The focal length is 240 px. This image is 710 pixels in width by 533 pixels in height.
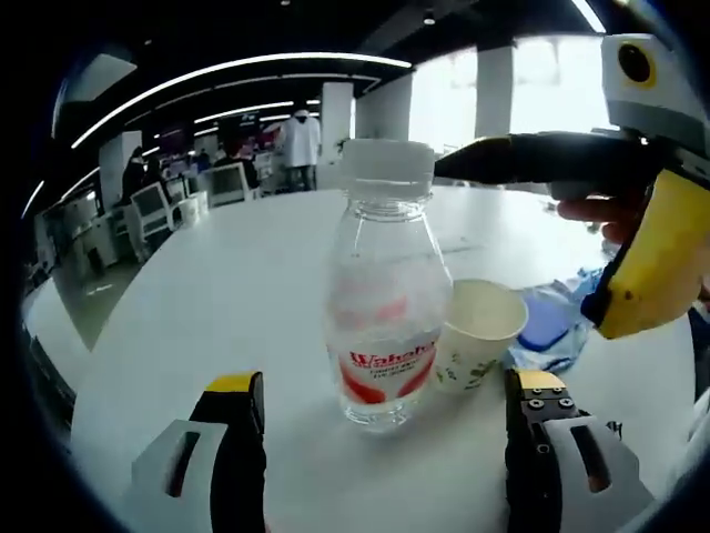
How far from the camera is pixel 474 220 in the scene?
58.5cm

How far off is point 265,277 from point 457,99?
3.674 meters

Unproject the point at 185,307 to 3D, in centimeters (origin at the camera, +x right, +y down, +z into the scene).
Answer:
(-26.8, 4.6, 24.5)

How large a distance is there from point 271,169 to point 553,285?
2958 mm

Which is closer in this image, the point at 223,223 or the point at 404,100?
the point at 223,223

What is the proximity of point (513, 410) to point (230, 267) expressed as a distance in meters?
0.409

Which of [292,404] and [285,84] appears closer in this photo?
[292,404]

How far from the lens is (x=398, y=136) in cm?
414.6

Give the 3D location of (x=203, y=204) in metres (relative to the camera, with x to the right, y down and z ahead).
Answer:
(-0.580, -0.229, 0.601)

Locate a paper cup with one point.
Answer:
[479,331]

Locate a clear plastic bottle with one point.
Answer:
[383,300]

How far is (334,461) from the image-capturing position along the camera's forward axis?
0.123m

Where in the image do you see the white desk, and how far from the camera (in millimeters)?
[200, 322], 225 millimeters

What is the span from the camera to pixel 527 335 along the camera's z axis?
0.210 metres

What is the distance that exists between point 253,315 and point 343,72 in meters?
5.263

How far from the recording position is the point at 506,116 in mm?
1993

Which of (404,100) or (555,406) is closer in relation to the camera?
(555,406)

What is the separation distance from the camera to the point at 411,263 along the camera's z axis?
0.080m

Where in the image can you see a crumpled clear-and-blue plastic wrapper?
(555, 322)

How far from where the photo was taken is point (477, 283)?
0.577 feet

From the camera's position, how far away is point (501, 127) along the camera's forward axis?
2112 millimetres
